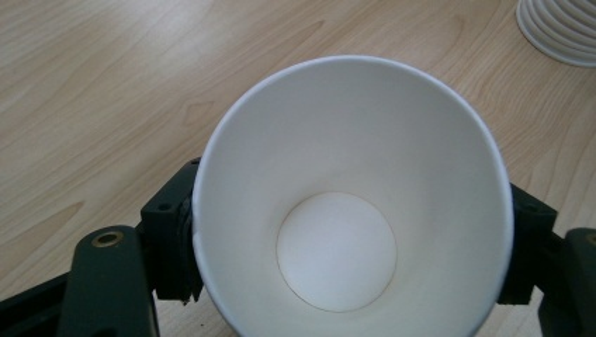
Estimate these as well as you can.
Please tell me the depth of the spot at 41,253 as seen from the camera. (in inches) 5.6
Not the pixel distance, the real one: how far is the spot at 523,223 from the spot at 41,253 (inches)? 7.4
How far back from the lens is the spot at 59,35 (inches)? 7.5
what is distance of the spot at 176,49 to the camera
(in inches) 7.4
Which one is more distant from the lens: the spot at 58,157 or the spot at 572,54? spot at 572,54
I'd like the distance from the camera to the spot at 523,223. (in inches) 2.7
Quick one: depth of the spot at 512,58 (inches)? 7.6
How far is the spot at 176,49 to the spot at 58,157 (inches)? 3.5
